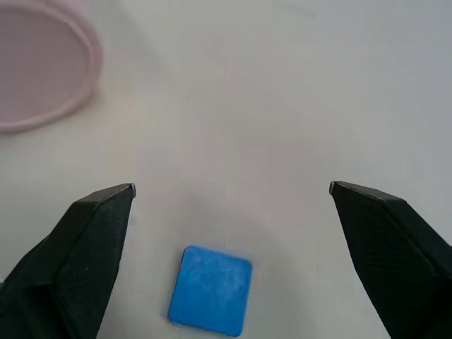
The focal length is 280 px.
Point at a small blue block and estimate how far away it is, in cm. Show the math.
Location: (210, 289)
Edge pixels: (176, 282), (248, 299)
Size in the image = √((248 - 176)² + (299 - 282)²) = 74 px
Physical size ≈ 2.9 cm
Distance from the camera = focal length · physical size / size in the image = 280 · 2.9 / 74 = 11.0 cm
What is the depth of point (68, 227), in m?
0.065
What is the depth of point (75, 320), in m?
0.061
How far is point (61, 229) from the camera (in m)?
0.065
